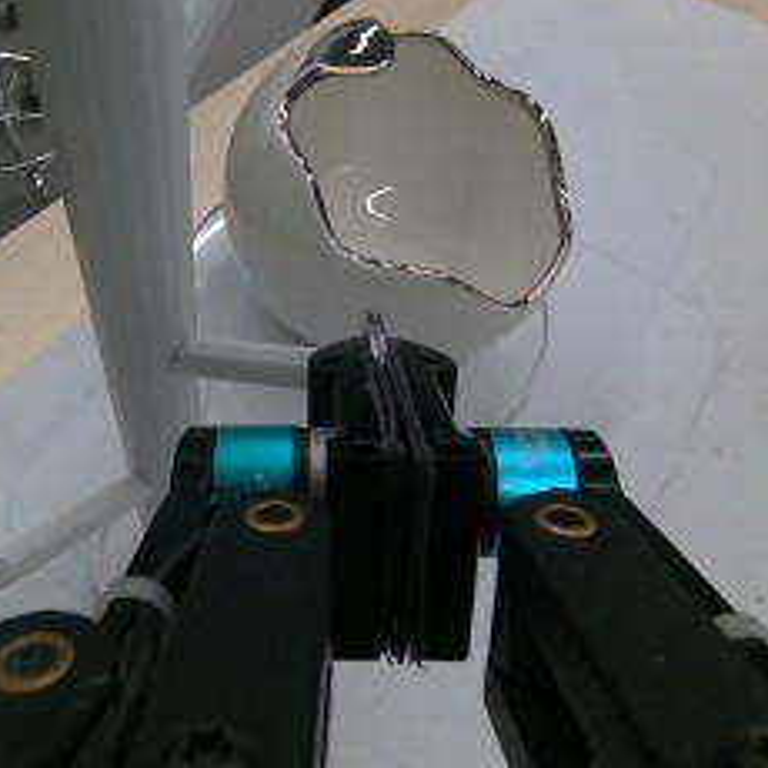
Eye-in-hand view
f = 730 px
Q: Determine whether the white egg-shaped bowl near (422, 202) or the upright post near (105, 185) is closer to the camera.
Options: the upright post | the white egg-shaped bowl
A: the upright post
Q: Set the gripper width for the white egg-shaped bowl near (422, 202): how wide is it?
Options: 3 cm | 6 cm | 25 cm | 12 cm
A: 12 cm
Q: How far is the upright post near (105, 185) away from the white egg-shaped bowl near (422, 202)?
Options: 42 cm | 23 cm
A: 23 cm
